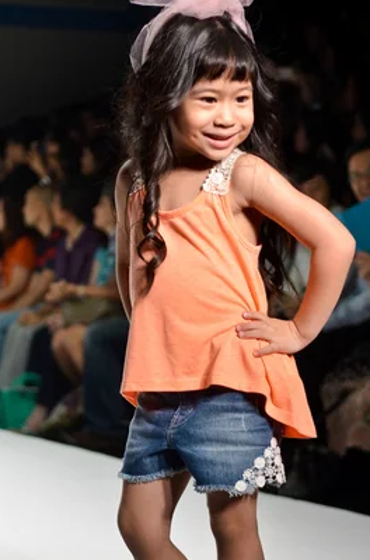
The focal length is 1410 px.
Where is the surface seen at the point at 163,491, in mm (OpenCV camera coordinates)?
(-31, 301, 2007)

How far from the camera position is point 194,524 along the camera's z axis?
11.0 feet

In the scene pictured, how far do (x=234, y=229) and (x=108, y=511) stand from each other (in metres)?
1.67

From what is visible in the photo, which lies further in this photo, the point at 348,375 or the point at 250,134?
the point at 348,375

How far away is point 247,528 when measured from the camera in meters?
1.98

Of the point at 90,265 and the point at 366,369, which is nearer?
the point at 366,369

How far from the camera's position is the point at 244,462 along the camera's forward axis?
195 cm

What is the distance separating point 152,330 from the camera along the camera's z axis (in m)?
1.98

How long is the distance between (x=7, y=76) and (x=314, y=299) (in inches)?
192

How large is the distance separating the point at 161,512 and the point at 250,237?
1.35ft

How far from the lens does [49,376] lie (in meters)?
5.22

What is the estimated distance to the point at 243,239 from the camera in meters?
2.01

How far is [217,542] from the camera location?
2005mm

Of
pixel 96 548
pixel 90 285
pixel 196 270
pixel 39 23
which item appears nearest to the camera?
pixel 196 270

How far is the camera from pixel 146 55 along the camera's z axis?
2.05 metres

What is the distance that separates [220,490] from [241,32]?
649 mm

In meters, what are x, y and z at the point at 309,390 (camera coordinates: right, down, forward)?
(0.34, 0.31, 3.93)

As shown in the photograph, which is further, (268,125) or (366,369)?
(366,369)

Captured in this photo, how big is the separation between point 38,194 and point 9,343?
59 cm

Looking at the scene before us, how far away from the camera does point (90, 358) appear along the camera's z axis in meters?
4.86

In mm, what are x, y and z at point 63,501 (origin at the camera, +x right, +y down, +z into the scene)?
(-311, 569, 3631)

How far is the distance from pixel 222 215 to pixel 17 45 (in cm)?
477

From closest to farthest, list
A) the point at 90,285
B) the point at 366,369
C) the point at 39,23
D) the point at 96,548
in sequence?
1. the point at 96,548
2. the point at 366,369
3. the point at 90,285
4. the point at 39,23
